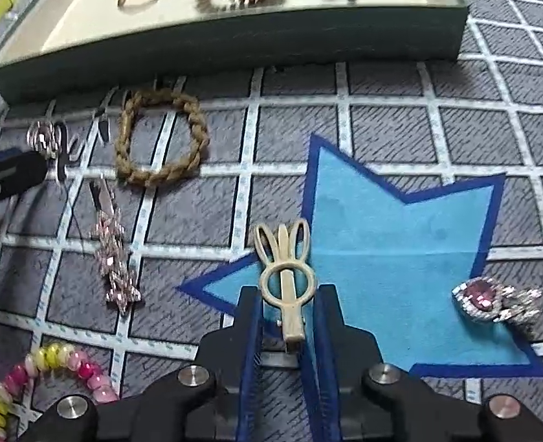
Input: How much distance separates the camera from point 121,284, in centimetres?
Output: 14.6
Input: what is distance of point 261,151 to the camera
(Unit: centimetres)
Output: 17.3
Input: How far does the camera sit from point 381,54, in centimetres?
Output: 18.7
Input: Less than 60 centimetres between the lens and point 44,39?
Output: Yes.
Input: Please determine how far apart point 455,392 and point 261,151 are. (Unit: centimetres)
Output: 12.5
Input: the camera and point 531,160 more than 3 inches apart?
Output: Yes.
